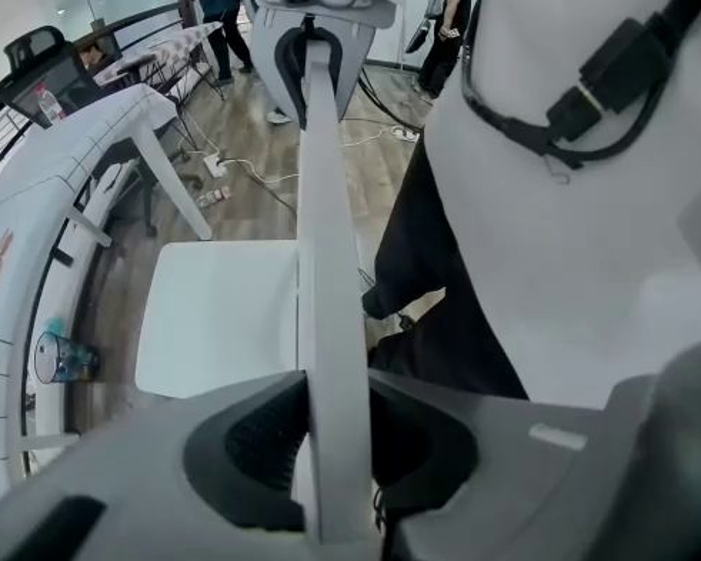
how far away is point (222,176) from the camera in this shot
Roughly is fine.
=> 110 cm
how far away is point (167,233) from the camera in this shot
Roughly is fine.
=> 90 cm
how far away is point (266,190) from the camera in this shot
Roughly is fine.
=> 111 cm
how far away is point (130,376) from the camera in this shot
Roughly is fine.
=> 63 cm
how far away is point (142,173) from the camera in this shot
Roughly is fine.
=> 80 cm
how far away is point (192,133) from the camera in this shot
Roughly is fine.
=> 121 cm
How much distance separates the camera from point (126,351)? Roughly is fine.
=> 66 cm
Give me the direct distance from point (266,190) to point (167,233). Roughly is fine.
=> 61 cm
